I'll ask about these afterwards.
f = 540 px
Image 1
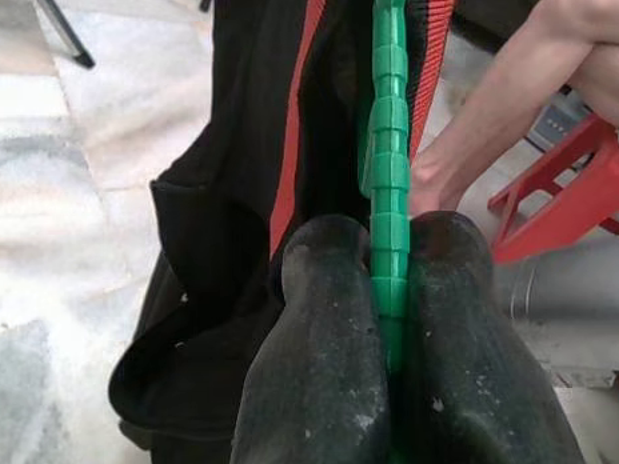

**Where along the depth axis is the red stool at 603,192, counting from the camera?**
It's 783 mm away.

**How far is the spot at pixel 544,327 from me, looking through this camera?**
346 mm, roughly.

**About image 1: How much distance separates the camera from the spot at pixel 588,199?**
Depth: 810 mm.

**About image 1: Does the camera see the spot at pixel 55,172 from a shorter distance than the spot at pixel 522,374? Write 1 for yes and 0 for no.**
0

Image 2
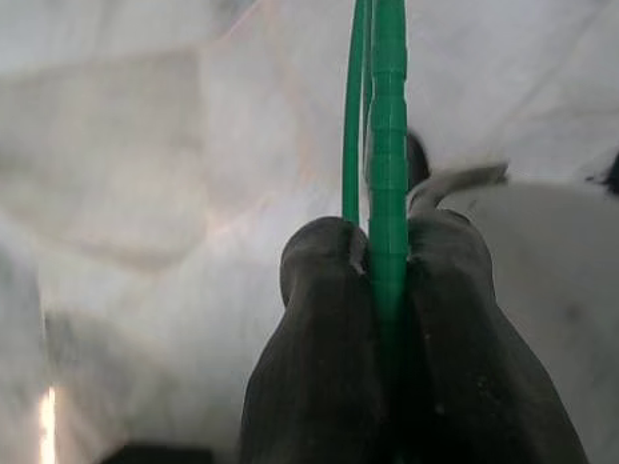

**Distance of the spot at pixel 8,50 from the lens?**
Maybe 635 mm.

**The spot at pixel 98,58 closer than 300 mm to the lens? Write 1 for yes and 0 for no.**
0

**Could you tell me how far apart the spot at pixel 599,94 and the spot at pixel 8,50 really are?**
About 672 mm, straight-line.

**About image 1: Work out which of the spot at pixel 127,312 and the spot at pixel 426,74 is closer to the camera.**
Going with the spot at pixel 426,74.

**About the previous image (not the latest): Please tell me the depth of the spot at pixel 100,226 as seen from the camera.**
Depth: 924 mm.

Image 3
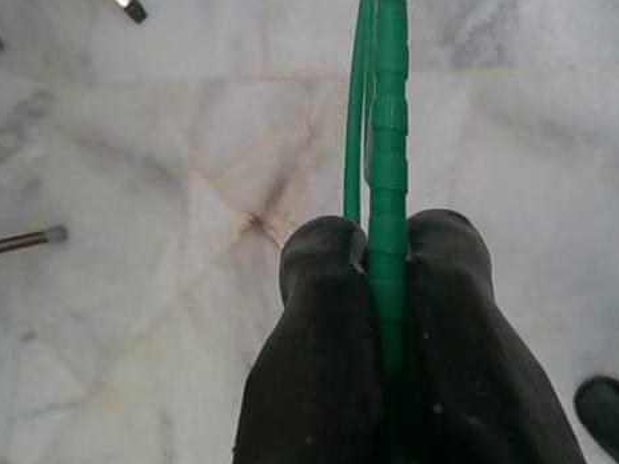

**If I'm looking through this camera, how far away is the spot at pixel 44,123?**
Close to 924 mm.

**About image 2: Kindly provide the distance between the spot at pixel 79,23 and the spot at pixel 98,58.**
Straight line: 43 mm.

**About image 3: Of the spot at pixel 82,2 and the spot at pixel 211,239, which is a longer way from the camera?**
The spot at pixel 82,2 is the more distant one.

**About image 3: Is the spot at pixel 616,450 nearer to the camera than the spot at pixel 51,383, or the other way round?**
I'd say the spot at pixel 616,450.

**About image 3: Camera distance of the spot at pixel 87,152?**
That's 886 mm.

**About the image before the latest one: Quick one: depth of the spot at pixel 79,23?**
It's 616 mm away.

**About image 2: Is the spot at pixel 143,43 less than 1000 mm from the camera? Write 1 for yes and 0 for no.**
1

